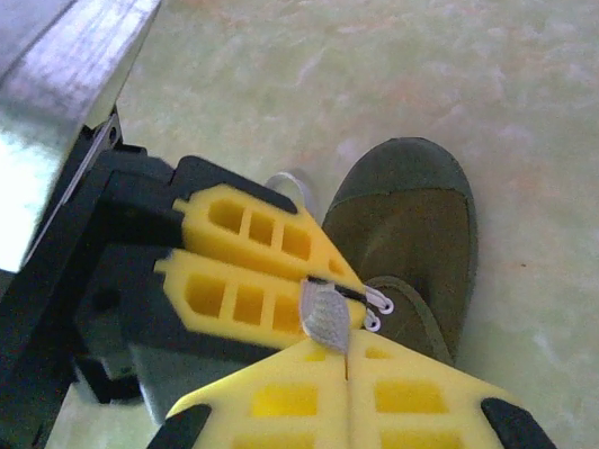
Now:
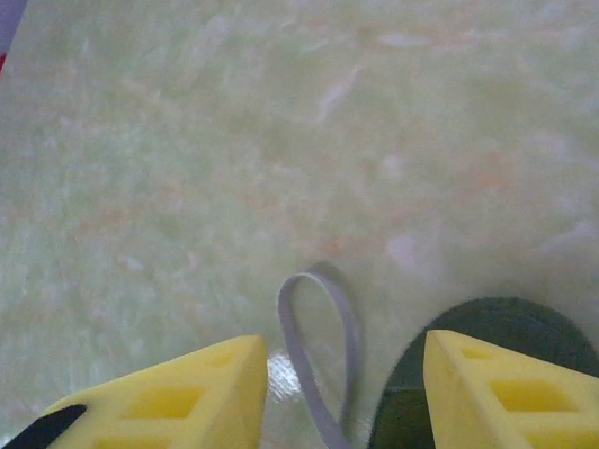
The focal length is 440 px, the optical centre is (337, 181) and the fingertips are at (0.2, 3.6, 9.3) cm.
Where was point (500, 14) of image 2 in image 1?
[408, 5]
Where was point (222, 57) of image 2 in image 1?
[236, 60]
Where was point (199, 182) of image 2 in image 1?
[212, 139]
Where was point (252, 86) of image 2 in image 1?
[255, 73]
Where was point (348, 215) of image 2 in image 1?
[313, 136]
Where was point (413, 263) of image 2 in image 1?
[354, 155]
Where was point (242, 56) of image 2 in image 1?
[250, 57]
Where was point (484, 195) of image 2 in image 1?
[399, 104]
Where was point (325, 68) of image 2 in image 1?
[303, 53]
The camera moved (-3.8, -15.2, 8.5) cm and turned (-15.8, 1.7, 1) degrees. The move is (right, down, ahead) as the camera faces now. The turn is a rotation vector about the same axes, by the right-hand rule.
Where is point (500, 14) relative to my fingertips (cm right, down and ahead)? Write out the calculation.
Match in image 1: (408, 5)
Lens distortion: small
Corrected for the turn = (408, 5) rotated by (15.8, -1.7, -1) degrees = (401, -158)
Disparity in y = -158 - 14 = -172 px
Pixels from centre = -158 - 181 = -339 px
Depth = (focal length * move down - pixels from centre * move ahead) / disparity = (440 * (-15.2) - (-339) * 8.5) / (-172) = (-6688 - (-2881.5)) / (-172) = -3806.5 / (-172) = 22.1 cm
Right of the camera ≈ 8.3 cm
Down from the camera ≈ -8.6 cm
Offset = (right, down, depth) - fingertips = (8.3, -8.6, 22.1) - (0.2, 3.6, 9.3) = (8.1, -12.2, 12.8) cm
Between the fingers? no
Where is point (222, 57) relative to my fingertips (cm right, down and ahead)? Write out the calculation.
Match in image 1: (236, 60)
Lens distortion: small
Corrected for the turn = (236, 60) rotated by (15.8, -1.7, -1) degrees = (205, -85)
Disparity in y = -85 - 57 = -142 px
Pixels from centre = -85 - 181 = -266 px
Depth = (focal length * move down - pixels from centre * move ahead) / disparity = (440 * (-15.2) - (-266) * 8.5) / (-142) = (-6688 - (-2261)) / (-142) = -4427 / (-142) = 31.2 cm
Right of the camera = (x - centre x) * depth / focal length = (222 - 337) * 31.2 / 440 = -8.2 cm
Down from the camera = (y - centre y) * depth / focal length = (57 - 181) * 31.2 / 440 = -8.8 cm
Offset = (right, down, depth) - fingertips = (-8.2, -8.8, 31.2) - (0.2, 3.6, 9.3) = (-8.4, -12.4, 21.9) cm
Between the fingers? no
